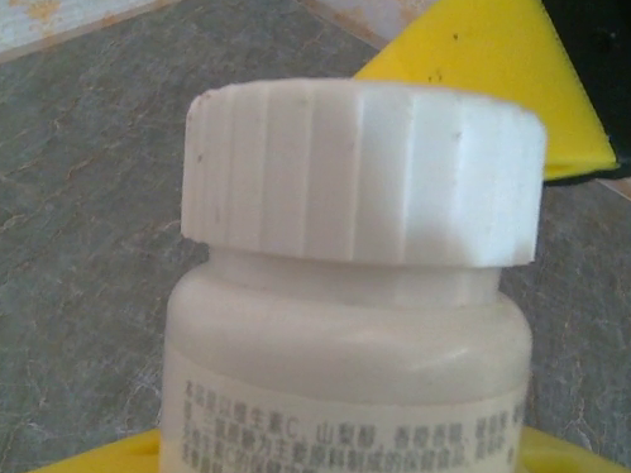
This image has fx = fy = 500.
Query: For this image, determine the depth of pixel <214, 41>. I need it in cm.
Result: Pixel <214, 41> sits about 53.0 centimeters away.
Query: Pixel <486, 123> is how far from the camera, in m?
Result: Somewhere near 0.050 meters.
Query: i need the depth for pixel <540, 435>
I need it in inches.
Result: It's 2.9 inches away.
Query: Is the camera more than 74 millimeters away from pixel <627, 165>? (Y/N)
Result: Y.
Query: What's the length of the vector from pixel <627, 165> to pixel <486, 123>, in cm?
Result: ~8.3 centimeters
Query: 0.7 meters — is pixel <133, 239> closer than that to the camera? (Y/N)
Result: Y.
